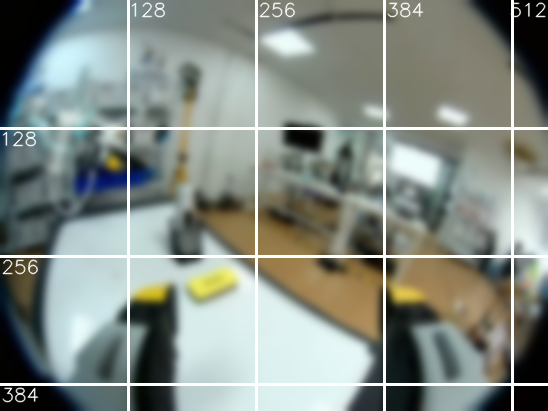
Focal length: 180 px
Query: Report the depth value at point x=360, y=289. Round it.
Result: 5 ft.
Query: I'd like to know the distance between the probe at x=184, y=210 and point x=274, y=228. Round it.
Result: 7 ft.
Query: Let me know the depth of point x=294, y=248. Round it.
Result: 7 ft.
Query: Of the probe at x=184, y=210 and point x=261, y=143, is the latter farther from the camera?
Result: Yes.
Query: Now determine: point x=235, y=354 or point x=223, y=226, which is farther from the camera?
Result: Point x=223, y=226.
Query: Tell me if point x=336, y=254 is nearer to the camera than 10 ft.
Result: Yes.
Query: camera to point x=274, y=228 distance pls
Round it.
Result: 8 ft.
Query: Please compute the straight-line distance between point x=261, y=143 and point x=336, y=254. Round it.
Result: 8 ft.
